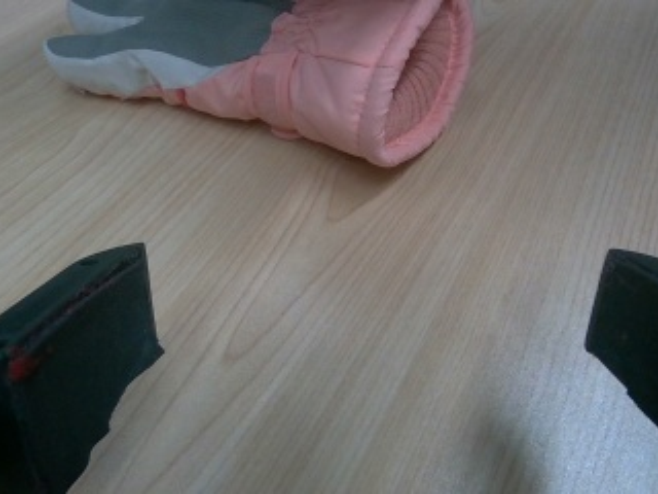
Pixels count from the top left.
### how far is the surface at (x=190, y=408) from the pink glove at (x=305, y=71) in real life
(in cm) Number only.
11

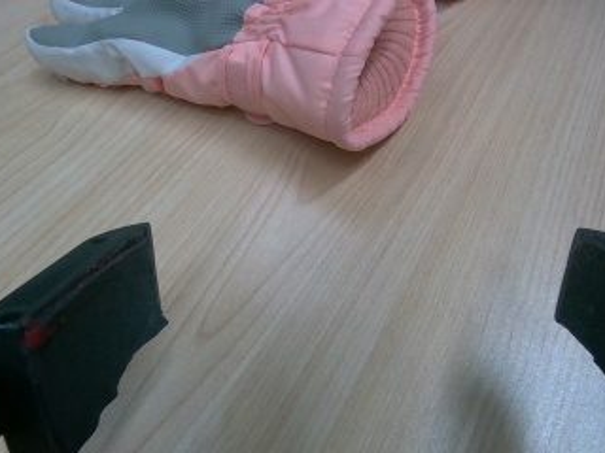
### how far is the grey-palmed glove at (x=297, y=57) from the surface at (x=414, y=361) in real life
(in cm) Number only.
11

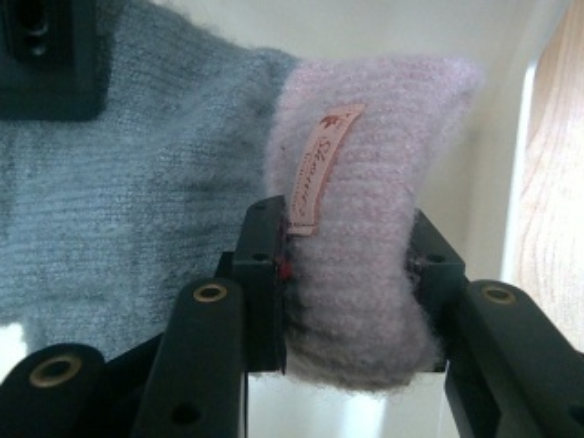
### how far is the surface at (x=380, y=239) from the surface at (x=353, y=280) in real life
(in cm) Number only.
1

